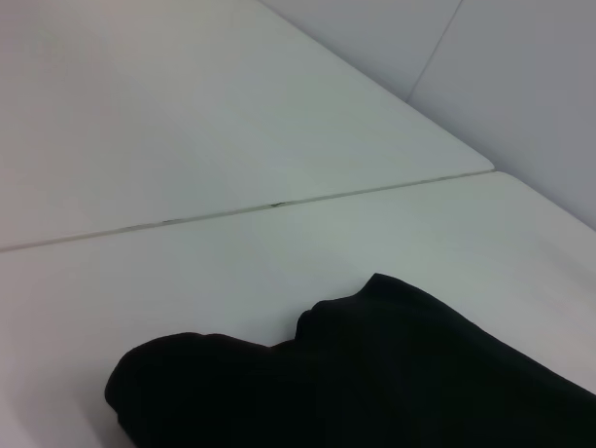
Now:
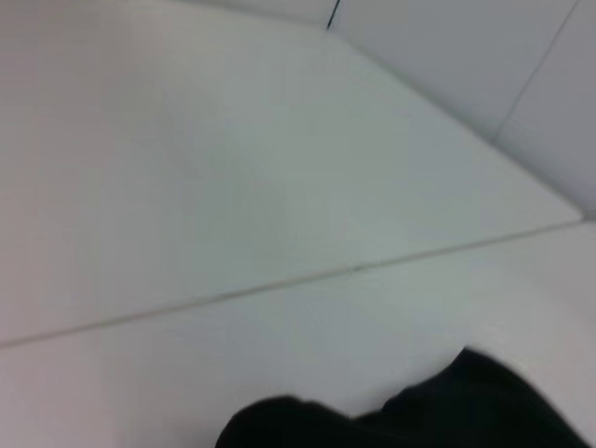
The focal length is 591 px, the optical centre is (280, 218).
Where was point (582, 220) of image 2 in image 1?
[493, 170]
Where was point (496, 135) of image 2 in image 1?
[410, 93]
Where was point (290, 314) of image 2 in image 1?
[205, 245]
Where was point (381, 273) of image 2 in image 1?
[299, 210]
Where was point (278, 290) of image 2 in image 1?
[192, 223]
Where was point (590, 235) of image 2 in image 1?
[499, 183]
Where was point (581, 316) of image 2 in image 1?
[492, 250]
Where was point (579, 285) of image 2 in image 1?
[490, 225]
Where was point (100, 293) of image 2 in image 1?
out of view
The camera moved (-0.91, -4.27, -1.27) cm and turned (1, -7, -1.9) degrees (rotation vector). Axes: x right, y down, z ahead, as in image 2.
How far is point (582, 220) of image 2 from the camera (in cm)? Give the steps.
Same point in image 1: (493, 170)
Lens distortion: small
Without the rotation = (493, 170) rotated by (-1, 7, 1.9) degrees = (580, 187)
Parallax in y = 187 - 220 = -33 px
Pixels from centre = 187 - 218 = -31 px
Depth = (focal length * move down - pixels from centre * move ahead) / parallax = (591 * (-4.27) - (-31) * (-1.27)) / (-33) = (-2523.57 - 39.37) / (-33) = -2562.94 / (-33) = 77.7 cm
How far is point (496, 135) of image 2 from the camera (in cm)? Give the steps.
Same point in image 1: (410, 93)
Lens distortion: small
Without the rotation = (410, 93) rotated by (-1, 7, 1.9) degrees = (492, 105)
Parallax in y = 105 - 135 = -30 px
Pixels from centre = 105 - 218 = -113 px
Depth = (focal length * move down - pixels from centre * move ahead) / parallax = (591 * (-4.27) - (-113) * (-1.27)) / (-30) = (-2523.57 - 143.51) / (-30) = -2667.08 / (-30) = 88.9 cm
